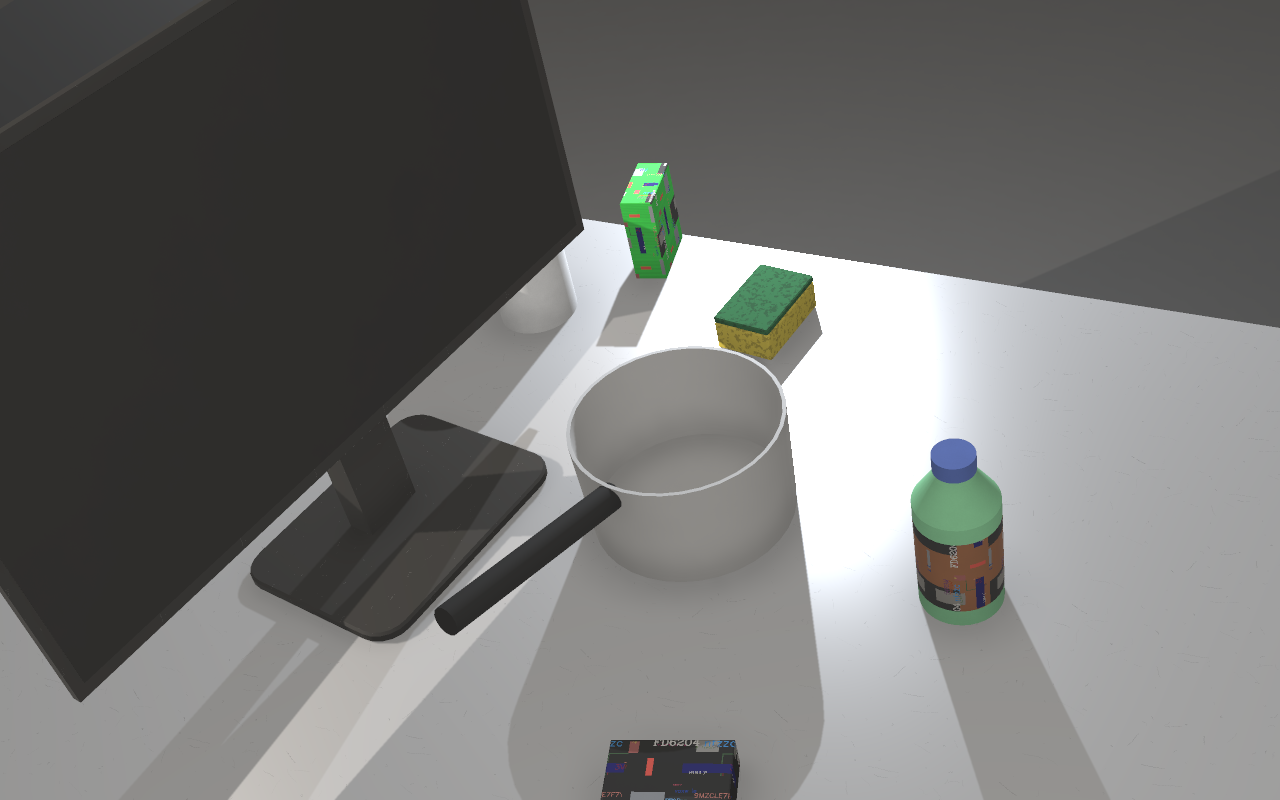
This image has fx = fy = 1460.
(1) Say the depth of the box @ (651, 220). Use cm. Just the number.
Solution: 136.9
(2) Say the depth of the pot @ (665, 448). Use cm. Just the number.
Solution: 122.2
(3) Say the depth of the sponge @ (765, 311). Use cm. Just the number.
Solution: 128.8
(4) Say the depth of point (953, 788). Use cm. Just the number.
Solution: 93.4
